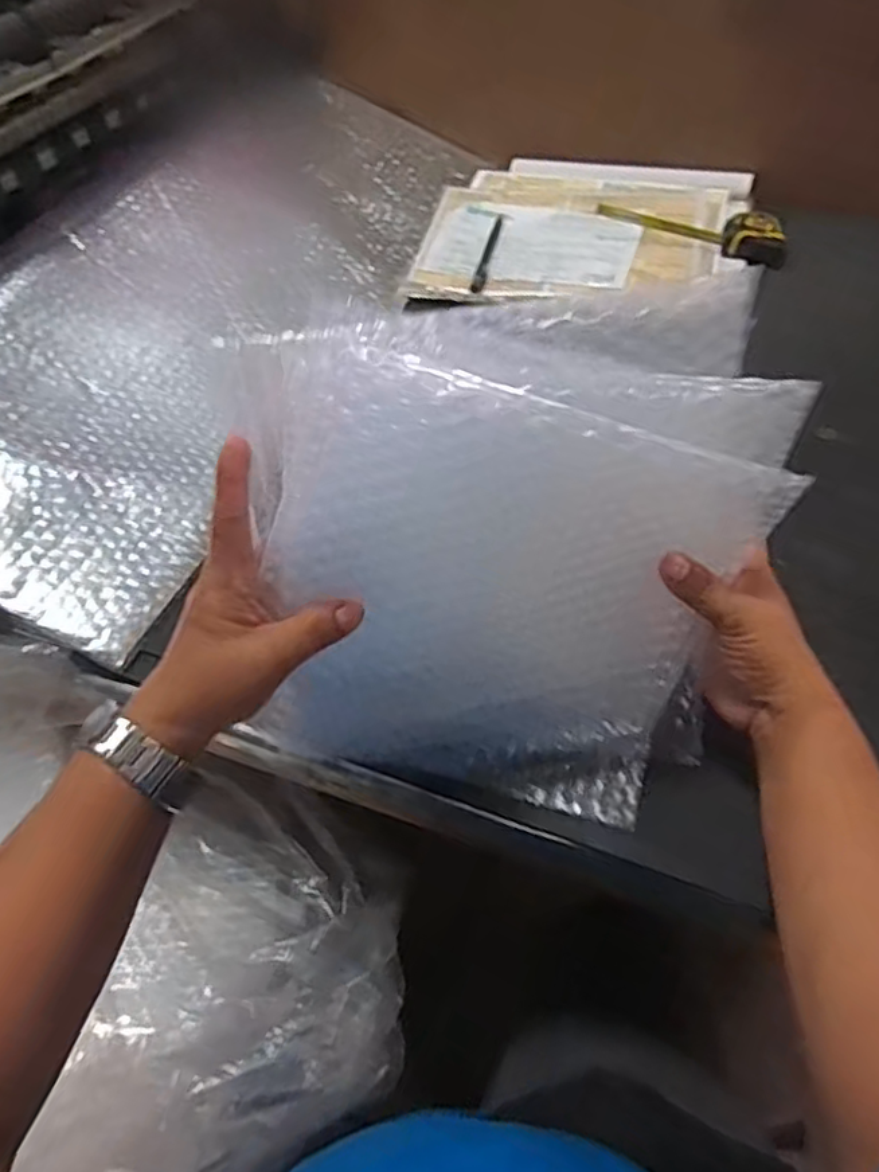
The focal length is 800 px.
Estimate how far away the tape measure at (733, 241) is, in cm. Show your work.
Edges: (598, 204), (787, 251)
True size ≈ 20.9 cm
Size in the image = sqrt((787 - 598)^2 + (251 - 204)^2) = 195 px
Distance = focal length * true size / size in the image = 800 * 20.9 / 195 = 85.7 cm
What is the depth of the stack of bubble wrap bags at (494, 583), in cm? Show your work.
Edges: (238, 396), (817, 396)
True size ≈ 29.9 cm
Size in the image = 817 - 238 = 579 px
Distance = focal length * true size / size in the image = 800 * 29.9 / 579 = 41.3 cm
